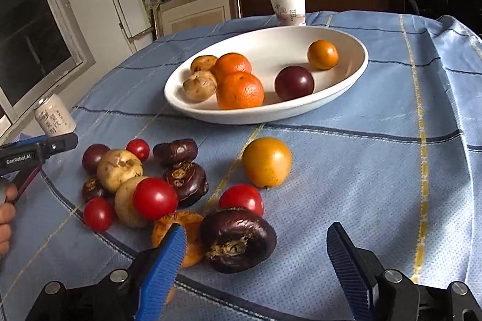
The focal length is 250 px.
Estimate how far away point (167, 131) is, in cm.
28.2
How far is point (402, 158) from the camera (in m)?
0.18
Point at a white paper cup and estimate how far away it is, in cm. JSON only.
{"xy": [288, 3], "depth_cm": 39.9}
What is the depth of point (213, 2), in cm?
119.6
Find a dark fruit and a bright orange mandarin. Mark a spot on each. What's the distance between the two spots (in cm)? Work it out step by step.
Dark fruit: pixel (236, 240), depth ≈ 13.2 cm
Bright orange mandarin: pixel (241, 88), depth ≈ 22.3 cm
Difference across the image ≈ 11.1 cm
Depth difference = 22.3 - 13.2 = 9.1 cm
Distance = √(difference across the image² + depth difference²) = √(11.1² + 9.1²) = 14.4 cm
